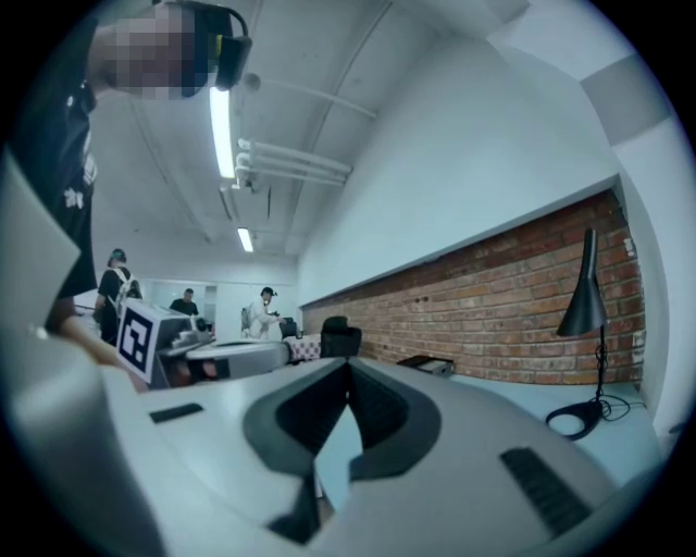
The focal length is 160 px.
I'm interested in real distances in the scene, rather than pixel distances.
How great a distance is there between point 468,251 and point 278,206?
124.54 inches

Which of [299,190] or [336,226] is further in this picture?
[299,190]

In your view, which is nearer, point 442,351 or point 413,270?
point 442,351

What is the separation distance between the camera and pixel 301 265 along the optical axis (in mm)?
4150

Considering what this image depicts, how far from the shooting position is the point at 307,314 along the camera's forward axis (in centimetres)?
406.1

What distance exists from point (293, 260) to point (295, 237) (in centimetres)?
109.0

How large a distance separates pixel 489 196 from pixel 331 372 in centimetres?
81.9

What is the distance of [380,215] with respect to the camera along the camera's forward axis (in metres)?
1.204

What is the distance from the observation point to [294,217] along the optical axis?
3059mm

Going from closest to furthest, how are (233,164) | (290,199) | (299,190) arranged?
(233,164) < (299,190) < (290,199)

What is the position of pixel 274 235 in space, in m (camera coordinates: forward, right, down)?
(3.837, -1.852, -1.072)

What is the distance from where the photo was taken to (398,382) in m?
0.074

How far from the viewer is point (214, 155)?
1.663 m

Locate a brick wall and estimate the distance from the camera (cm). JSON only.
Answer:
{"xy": [489, 294], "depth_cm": 61.1}

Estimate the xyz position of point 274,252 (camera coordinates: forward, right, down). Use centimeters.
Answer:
(464.4, -221.7, -75.8)

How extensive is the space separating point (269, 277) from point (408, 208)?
14.639 feet

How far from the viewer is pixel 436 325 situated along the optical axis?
866mm

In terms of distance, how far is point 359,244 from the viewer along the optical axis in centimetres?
148.2
